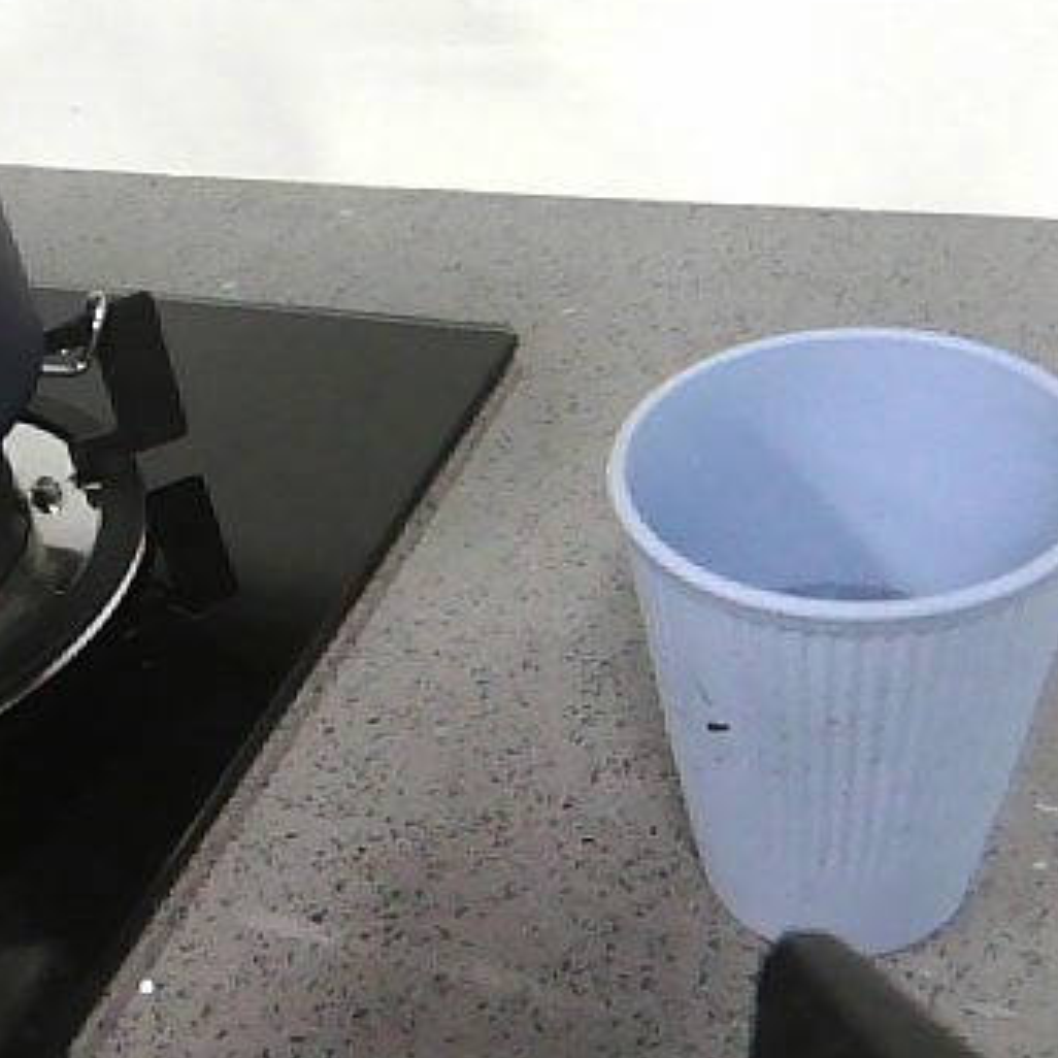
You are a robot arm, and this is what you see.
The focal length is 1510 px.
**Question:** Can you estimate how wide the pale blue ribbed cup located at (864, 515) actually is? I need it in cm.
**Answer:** The width across the pale blue ribbed cup located at (864, 515) works out to 7.6 cm.

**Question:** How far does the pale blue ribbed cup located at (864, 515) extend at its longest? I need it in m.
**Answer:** A ruler laid along the pale blue ribbed cup located at (864, 515) would read about 0.118 m.

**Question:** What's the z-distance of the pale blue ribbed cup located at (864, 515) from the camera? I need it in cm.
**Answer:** Relative to the camera, the pale blue ribbed cup located at (864, 515) sits at a depth of 30.6 cm.

